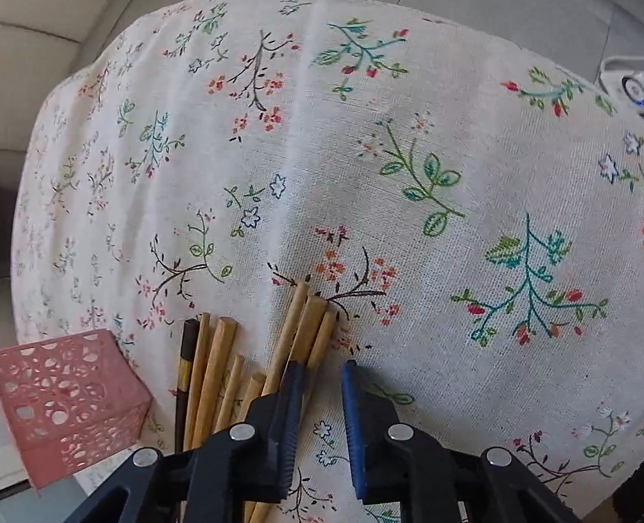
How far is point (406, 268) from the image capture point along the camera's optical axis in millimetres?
108

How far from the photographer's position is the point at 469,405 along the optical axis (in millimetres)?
98

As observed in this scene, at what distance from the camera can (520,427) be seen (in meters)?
0.089

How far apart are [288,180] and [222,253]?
45 mm

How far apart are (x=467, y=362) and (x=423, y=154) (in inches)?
2.92

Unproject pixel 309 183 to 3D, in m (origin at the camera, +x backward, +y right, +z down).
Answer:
(-0.120, -0.005, -0.030)

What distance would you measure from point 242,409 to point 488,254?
0.123 m

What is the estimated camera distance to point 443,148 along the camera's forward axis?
10.0cm

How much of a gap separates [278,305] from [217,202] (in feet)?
0.183

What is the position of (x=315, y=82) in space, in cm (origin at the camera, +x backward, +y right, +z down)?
(-11.7, -0.3, -7.5)

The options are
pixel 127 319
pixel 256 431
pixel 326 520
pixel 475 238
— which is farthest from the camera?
pixel 127 319

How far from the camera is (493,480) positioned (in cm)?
5.4

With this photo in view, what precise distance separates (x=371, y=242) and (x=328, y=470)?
10.2cm

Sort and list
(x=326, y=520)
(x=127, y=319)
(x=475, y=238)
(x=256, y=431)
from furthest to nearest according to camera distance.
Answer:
(x=127, y=319)
(x=326, y=520)
(x=475, y=238)
(x=256, y=431)

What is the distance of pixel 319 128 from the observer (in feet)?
0.385

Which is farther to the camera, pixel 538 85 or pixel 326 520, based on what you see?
pixel 326 520

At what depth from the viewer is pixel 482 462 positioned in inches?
2.43

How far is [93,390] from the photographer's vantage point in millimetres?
142

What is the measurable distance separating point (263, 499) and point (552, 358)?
0.101 m

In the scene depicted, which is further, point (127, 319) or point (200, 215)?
point (127, 319)

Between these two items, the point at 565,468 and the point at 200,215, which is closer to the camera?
the point at 565,468

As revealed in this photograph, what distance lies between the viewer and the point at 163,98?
15.7 cm

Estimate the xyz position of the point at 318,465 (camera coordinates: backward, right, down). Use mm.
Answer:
(-123, -2, 92)
